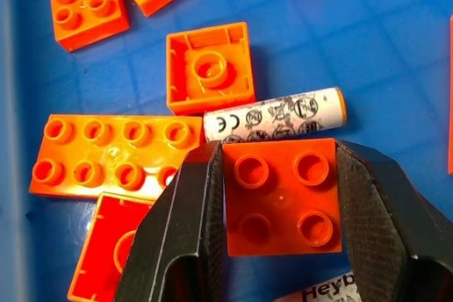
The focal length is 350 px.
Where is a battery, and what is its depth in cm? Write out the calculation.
Pixel: (275, 119)
Opposite edges: (204, 133), (344, 105)
Span in pixels = √((344 - 204)² + (133 - 105)²) = 143 px
Real span ≈ 4.9 cm
Distance from the camera = focal length · real span / span in pixels = 350 · 4.9 / 143 = 12.0 cm
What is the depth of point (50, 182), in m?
0.12
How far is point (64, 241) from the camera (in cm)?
12.6
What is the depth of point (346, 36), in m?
0.14
